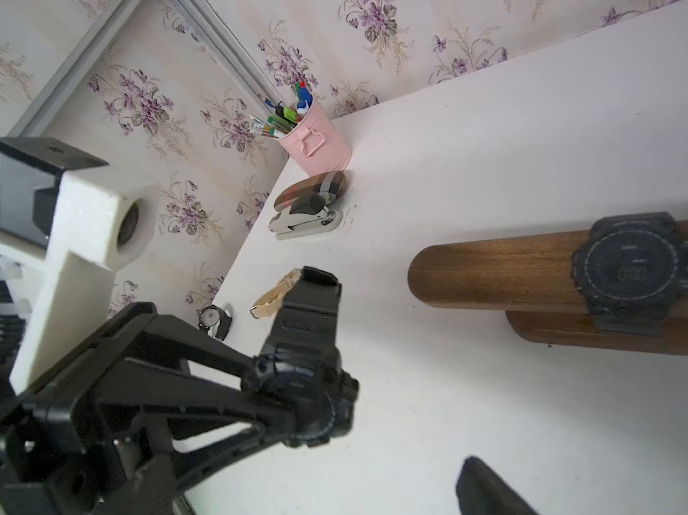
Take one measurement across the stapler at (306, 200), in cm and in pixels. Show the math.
Physical size: about 9.4 cm
Opposite edges: (302, 181), (313, 233)
Size in pixels = sqrt((313 - 302)^2 + (233 - 181)^2) = 53 px
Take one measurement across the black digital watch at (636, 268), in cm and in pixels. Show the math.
Physical size: about 6.4 cm
Opposite edges: (636, 214), (637, 334)
Size in pixels = sqrt((637 - 636)^2 + (334 - 214)^2) = 120 px
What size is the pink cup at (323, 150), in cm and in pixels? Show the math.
Physical size: about 10.8 cm
Opposite edges: (299, 122), (340, 170)
Size in pixels = sqrt((340 - 299)^2 + (170 - 122)^2) = 63 px
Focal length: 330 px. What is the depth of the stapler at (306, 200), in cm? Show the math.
Depth = focal length * physical size / size in pixels = 330 * 9.4 / 53 = 58.5 cm
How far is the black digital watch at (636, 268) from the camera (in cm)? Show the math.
Depth = focal length * physical size / size in pixels = 330 * 6.4 / 120 = 17.6 cm
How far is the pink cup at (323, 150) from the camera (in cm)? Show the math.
Depth = focal length * physical size / size in pixels = 330 * 10.8 / 63 = 56.6 cm
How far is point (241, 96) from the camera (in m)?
0.757
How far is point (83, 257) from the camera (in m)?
0.119
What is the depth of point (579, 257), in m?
0.200
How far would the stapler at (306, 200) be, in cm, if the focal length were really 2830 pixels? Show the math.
Depth = focal length * physical size / size in pixels = 2830 * 9.4 / 53 = 501.9 cm
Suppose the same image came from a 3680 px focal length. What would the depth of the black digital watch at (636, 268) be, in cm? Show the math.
Depth = focal length * physical size / size in pixels = 3680 * 6.4 / 120 = 196.3 cm
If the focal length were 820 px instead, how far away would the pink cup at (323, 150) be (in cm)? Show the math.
Depth = focal length * physical size / size in pixels = 820 * 10.8 / 63 = 140.6 cm
